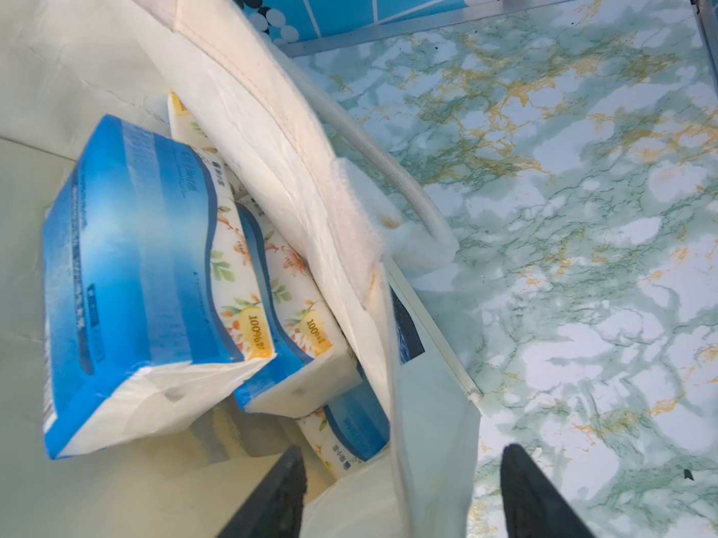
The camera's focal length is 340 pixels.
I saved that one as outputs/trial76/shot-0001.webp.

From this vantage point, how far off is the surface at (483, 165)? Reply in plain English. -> The estimated depth of the surface at (483, 165) from the camera is 38.4 cm.
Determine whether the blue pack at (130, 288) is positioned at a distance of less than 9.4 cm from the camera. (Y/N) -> N
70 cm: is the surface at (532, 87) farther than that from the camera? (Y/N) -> N
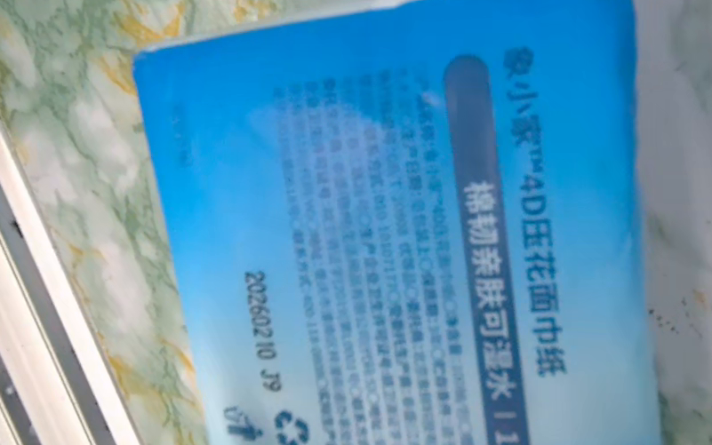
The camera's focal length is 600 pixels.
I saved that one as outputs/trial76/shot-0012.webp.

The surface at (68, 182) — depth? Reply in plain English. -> The surface at (68, 182) has a depth from the camera of 19.4 cm.
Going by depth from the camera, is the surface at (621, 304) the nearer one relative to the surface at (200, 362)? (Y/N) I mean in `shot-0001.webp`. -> N
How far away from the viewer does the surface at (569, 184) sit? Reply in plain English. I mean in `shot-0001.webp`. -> The distance between the camera and the surface at (569, 184) comes out to 35.7 cm.
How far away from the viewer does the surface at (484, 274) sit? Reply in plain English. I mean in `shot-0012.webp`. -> The surface at (484, 274) sits 10.9 cm from the camera.
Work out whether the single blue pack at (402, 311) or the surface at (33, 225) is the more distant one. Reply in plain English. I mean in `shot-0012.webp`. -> Between the single blue pack at (402, 311) and the surface at (33, 225), the greater distance from the camera belongs to the surface at (33, 225).
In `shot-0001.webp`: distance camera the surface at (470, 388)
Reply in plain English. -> Relative to the camera, the surface at (470, 388) sits at a depth of 33.7 cm.
